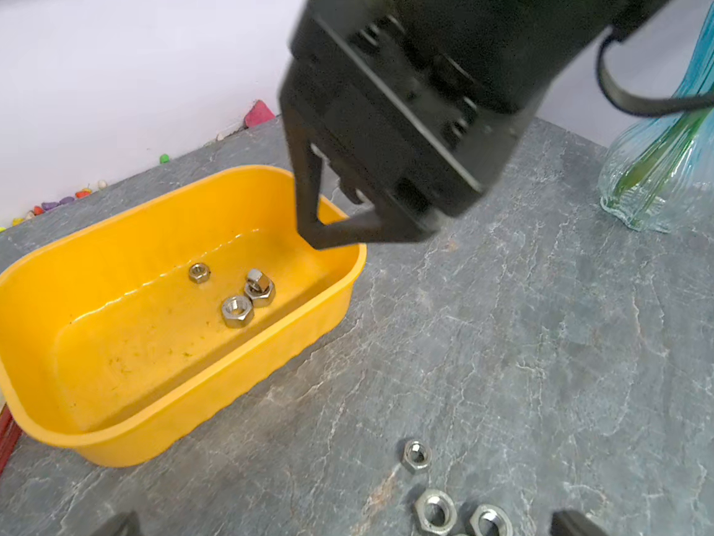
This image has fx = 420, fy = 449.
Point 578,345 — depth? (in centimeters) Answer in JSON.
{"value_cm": 35.7}

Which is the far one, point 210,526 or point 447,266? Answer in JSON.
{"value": "point 447,266"}

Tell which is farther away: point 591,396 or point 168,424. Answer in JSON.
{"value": "point 591,396"}

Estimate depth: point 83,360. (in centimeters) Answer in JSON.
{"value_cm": 30.6}

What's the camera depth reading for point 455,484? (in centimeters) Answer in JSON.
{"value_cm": 27.2}

